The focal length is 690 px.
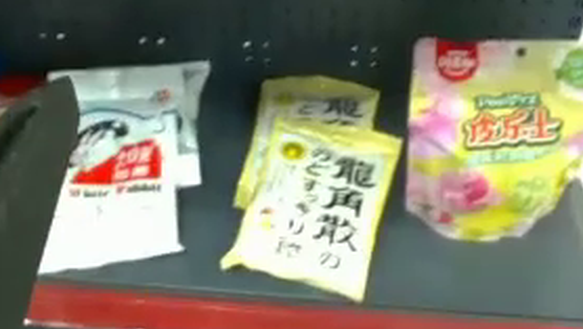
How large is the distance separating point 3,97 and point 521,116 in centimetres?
56.1

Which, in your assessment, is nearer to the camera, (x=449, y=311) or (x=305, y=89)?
(x=449, y=311)

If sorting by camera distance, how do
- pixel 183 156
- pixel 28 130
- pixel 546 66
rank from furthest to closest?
pixel 183 156 → pixel 546 66 → pixel 28 130

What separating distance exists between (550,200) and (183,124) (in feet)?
1.247

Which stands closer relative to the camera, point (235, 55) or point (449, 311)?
point (449, 311)

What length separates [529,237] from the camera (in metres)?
0.682

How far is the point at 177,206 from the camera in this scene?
2.286 ft

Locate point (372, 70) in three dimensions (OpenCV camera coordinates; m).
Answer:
(0.096, -0.110, 0.804)

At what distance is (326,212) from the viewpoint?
0.668 metres

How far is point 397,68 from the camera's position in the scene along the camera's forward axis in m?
0.797

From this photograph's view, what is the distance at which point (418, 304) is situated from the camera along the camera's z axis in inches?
24.71

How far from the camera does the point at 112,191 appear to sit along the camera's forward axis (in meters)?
0.671

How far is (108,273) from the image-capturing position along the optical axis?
64.5cm

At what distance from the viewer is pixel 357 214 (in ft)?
2.196

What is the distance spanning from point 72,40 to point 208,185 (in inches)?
10.27

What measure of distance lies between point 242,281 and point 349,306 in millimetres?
100

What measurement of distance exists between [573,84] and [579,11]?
19.6cm

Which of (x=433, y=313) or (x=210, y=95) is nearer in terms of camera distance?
(x=433, y=313)

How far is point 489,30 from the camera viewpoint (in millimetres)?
751

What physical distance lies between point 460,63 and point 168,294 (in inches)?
13.01

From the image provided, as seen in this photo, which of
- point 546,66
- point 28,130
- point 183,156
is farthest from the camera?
point 183,156

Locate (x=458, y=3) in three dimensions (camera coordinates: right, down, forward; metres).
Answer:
(0.179, -0.172, 0.730)

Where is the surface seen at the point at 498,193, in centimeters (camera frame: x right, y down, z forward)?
(18.9, 2.7, 63.2)
